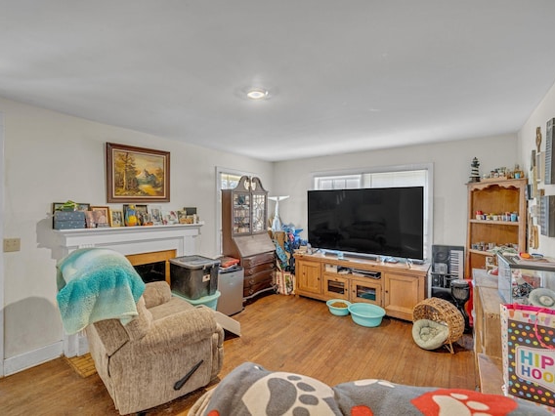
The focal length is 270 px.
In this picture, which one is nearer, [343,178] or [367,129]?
[367,129]

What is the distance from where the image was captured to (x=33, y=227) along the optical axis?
237 cm

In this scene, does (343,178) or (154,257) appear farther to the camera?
(343,178)

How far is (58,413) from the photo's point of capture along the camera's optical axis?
185cm

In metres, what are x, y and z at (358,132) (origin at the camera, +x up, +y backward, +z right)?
(0.91, -3.30, 0.96)

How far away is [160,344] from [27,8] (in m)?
1.94

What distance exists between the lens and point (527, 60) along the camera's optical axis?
173 centimetres

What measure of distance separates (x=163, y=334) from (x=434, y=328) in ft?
9.06

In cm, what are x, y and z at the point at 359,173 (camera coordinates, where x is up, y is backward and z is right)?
(57, -450, 132)

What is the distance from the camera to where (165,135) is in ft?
11.0

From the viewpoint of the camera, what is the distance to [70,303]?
1444 mm

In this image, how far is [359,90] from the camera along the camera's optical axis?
2.12 metres

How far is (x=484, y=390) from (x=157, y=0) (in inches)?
93.7

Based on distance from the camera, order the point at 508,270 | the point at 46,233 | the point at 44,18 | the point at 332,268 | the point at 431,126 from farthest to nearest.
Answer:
the point at 332,268, the point at 431,126, the point at 46,233, the point at 508,270, the point at 44,18

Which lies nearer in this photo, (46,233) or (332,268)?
(46,233)

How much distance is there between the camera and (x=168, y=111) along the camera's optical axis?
99.6 inches

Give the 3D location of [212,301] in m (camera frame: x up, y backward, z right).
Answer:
(-1.11, -3.19, -0.78)

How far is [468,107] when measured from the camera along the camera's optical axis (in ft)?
8.31

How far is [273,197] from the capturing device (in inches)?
208

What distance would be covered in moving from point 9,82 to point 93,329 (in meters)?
1.91

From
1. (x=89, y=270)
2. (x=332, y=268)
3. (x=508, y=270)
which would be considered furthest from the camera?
(x=332, y=268)

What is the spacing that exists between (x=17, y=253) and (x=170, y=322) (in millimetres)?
1650

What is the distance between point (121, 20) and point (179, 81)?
2.13 feet
